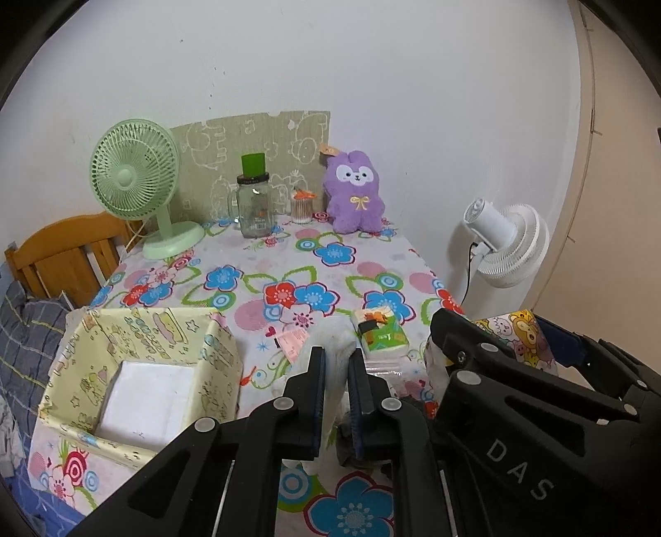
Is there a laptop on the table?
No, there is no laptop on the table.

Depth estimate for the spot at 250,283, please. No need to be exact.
From the viewpoint of this photo, the spot at 250,283 is 412 mm away.

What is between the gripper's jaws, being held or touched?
A soft white item

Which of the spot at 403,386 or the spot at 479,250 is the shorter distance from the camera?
Of the spot at 403,386 and the spot at 479,250, the lower depth value goes to the spot at 403,386.

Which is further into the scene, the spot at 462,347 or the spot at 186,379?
In this photo, of the spot at 462,347 and the spot at 186,379, the more distant one is the spot at 186,379.

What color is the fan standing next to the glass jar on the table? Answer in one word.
Green

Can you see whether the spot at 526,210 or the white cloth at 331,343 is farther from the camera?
Given the spot at 526,210 and the white cloth at 331,343, the farther one from the lens is the spot at 526,210.

